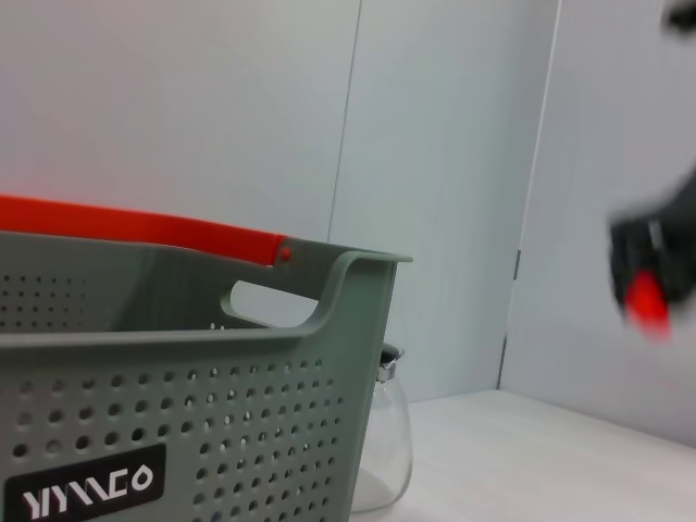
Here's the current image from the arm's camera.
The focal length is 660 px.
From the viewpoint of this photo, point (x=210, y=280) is 0.494 metres away.
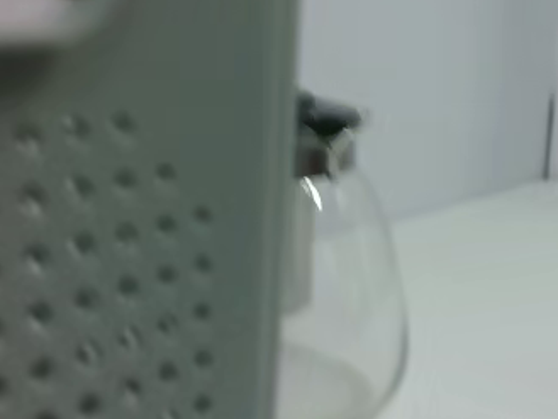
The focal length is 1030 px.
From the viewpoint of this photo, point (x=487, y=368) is 0.456 metres away.
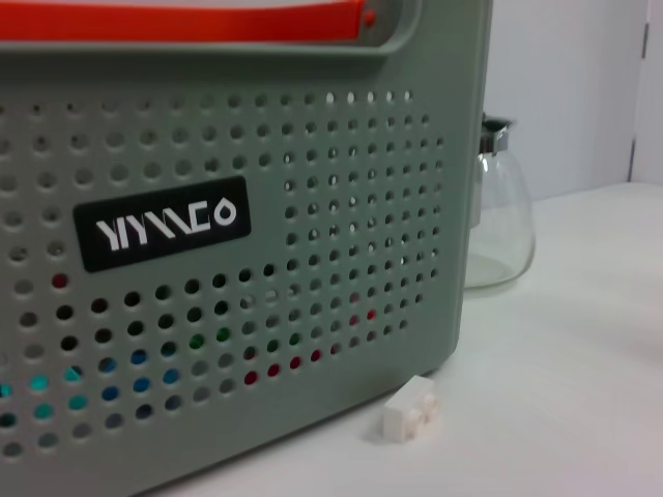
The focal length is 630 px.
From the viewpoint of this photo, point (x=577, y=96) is 0.759 metres away.
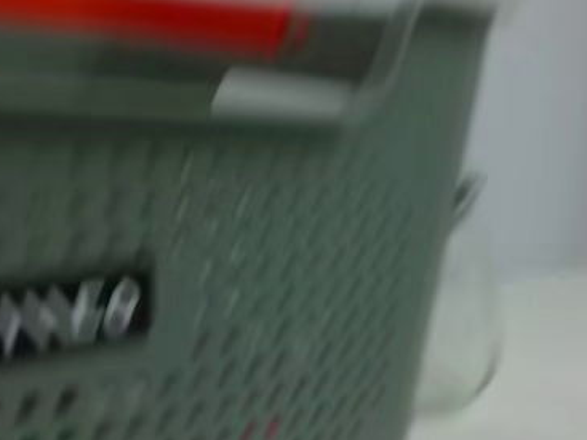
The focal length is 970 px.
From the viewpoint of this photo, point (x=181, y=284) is 0.252 metres away.
